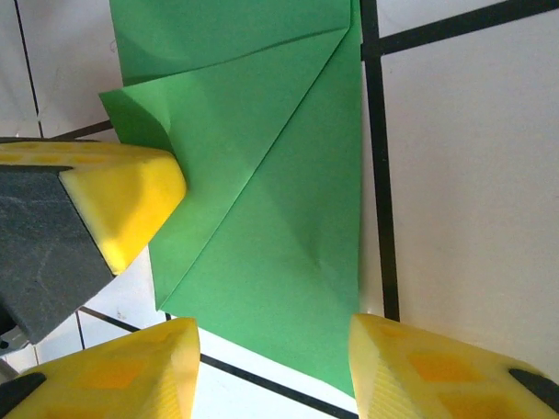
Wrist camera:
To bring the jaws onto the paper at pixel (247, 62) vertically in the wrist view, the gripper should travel 62 mm up.
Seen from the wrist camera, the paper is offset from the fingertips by 7 mm to the left.
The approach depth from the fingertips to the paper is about 45 mm.
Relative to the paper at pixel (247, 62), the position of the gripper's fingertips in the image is lower.
